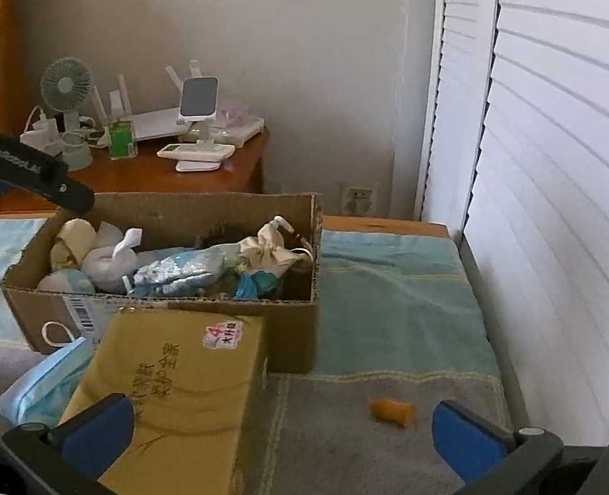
[request] Tell me how far into the scene the point at <218, 444> sits, measured from the camera. Use metres.
[reply] 0.193
[request] The point at <448, 37> or the cardboard box @ <239, 206>: which one is nearer the camera?
[reply] cardboard box @ <239, 206>
[request] Distance to the point at <371, 175> exceeds distance to the point at <589, 105> by how much (metres)?
[reply] 0.805
[request] What is the distance between the point at <422, 402> and the cardboard box @ <239, 206>, measured point to point (metres)?
[reply] 0.215
[request] From the camera, how far is the point at <468, 349> (metres)?
[reply] 0.322
[request] Tell me the distance from the camera to the point at <280, 123>. Use metres.
[reply] 0.983
[request] Tell me the distance from the camera to the point at <422, 402>. Use metres.
[reply] 0.277
